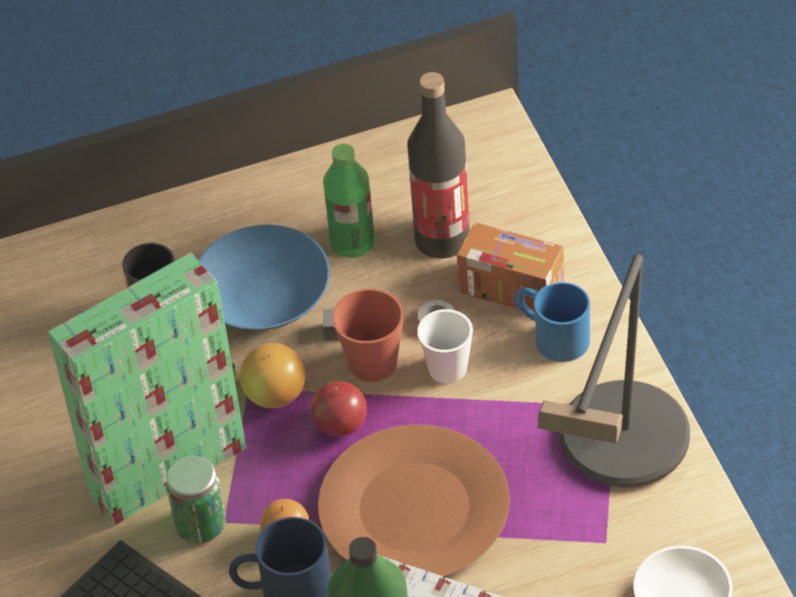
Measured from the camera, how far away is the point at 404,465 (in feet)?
10.630

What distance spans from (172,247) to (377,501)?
525mm

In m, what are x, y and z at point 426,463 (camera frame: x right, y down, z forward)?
(0.036, 0.208, 3.240)

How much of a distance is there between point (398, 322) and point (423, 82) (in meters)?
0.311

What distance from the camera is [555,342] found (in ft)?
10.863

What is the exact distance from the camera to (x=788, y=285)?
4.586 metres

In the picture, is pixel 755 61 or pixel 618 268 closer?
pixel 618 268

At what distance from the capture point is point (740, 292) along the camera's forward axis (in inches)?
180.43

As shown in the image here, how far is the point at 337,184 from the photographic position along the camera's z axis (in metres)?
3.379

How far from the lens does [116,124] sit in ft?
16.226

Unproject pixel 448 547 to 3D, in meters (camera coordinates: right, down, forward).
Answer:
(0.063, 0.306, 3.151)

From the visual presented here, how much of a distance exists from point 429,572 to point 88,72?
2.233 metres

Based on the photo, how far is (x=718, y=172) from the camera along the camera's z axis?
4.773m

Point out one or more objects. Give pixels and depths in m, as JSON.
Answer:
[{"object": "plate", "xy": [416, 497], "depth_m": 3.206}]

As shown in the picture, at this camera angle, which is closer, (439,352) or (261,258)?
(439,352)

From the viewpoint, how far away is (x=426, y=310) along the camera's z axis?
3387 millimetres

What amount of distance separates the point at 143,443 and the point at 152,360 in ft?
0.460

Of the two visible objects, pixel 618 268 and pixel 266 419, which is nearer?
pixel 266 419
